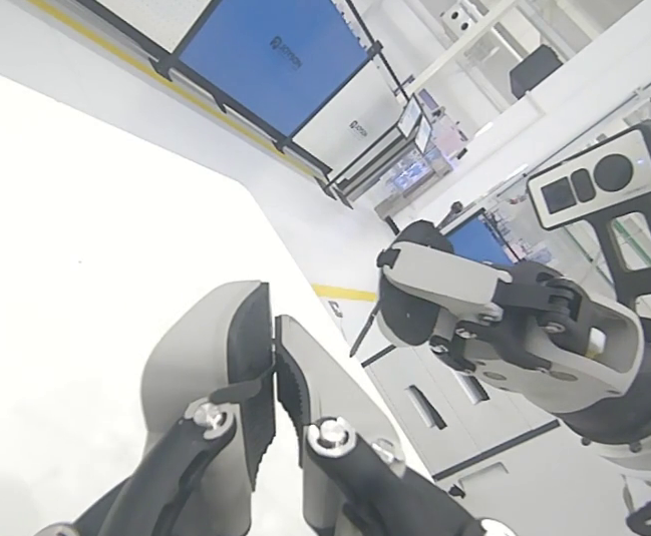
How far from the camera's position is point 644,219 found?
0.834 feet

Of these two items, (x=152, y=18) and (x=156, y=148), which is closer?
(x=156, y=148)

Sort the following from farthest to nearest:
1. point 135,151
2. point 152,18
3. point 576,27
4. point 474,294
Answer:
point 576,27 → point 152,18 → point 135,151 → point 474,294

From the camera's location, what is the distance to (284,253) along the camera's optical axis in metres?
0.702

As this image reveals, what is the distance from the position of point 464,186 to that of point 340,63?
1335 mm

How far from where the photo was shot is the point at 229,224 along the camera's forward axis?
62.6cm

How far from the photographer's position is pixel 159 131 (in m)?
2.155

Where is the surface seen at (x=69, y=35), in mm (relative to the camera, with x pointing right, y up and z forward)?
(-1103, 999, 1944)

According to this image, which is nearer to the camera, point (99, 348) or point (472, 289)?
point (472, 289)

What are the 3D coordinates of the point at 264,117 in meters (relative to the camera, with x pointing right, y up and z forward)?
(-0.428, 1.018, 3.208)

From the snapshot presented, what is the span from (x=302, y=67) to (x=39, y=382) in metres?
3.065

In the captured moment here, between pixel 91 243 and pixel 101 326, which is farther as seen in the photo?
pixel 91 243

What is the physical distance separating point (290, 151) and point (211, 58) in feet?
4.223

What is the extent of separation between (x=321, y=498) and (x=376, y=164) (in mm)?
4301

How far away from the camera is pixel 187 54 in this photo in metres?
2.499

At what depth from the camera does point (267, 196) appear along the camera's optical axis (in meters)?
2.803

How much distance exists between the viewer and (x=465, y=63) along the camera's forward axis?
464.1cm

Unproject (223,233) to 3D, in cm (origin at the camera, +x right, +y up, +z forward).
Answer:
(-13.5, 4.4, 59.3)

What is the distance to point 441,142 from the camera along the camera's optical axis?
4103 millimetres

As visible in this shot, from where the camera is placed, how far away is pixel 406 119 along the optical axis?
13.429 ft

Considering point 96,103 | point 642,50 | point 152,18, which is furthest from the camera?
point 642,50

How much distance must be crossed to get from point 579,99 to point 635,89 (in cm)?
30.4

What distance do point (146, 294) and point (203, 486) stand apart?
34.4 cm
